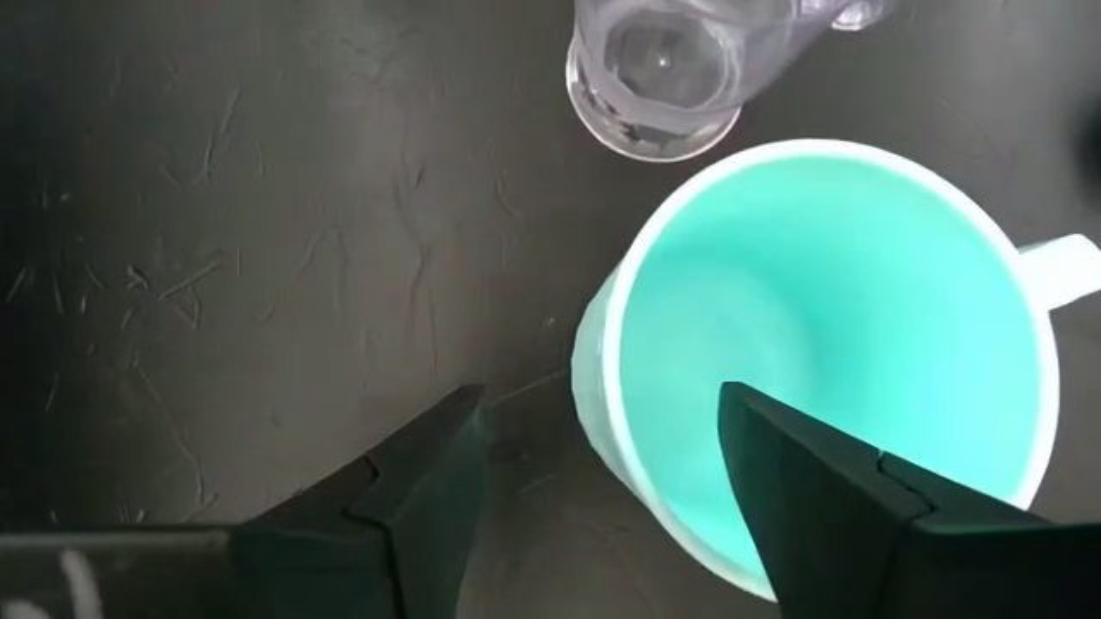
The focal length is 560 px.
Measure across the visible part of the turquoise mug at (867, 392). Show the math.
True span ≈ 9.2 cm
Endpoints: (608, 279), (1045, 470)
Apparent span = √((1045 − 608)² + (470 − 279)²) = 477 px
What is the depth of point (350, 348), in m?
0.19
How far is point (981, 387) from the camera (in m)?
0.12
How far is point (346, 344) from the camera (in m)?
0.19
